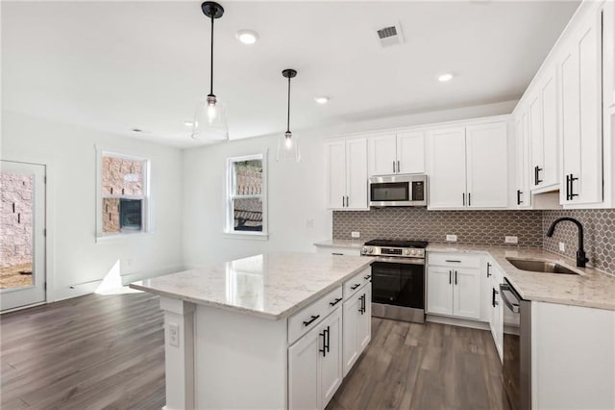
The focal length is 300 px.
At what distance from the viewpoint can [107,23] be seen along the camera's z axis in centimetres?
209

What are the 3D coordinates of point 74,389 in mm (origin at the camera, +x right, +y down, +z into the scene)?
(-1780, 1406, 2258)

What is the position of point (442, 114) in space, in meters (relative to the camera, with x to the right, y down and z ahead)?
(1.80, -1.21, 3.95)

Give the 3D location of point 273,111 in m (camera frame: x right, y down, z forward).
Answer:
(-0.45, -1.25, 3.94)

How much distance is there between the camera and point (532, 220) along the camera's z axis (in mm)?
3475

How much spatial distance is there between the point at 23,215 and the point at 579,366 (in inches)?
234

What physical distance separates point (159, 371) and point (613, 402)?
298 cm

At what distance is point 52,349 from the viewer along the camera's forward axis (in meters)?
2.87

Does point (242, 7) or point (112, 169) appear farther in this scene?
point (112, 169)

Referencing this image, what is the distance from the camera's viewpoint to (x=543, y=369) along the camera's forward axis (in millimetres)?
1624

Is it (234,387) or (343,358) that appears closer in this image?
(234,387)

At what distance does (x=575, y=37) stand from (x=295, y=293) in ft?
7.28

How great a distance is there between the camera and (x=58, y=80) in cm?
299

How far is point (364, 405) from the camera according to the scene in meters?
2.06

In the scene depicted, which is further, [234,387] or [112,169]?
[112,169]

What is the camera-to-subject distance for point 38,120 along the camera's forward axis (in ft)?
13.7

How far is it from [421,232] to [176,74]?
348cm

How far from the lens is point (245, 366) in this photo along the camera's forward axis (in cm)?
158

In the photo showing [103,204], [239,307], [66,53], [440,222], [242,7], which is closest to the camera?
[239,307]

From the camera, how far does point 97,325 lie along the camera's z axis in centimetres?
343

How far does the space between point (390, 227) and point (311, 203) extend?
1.33m

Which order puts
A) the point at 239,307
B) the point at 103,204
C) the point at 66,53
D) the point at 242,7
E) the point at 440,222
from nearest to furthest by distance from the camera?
the point at 239,307, the point at 242,7, the point at 66,53, the point at 440,222, the point at 103,204

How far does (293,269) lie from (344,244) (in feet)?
5.88
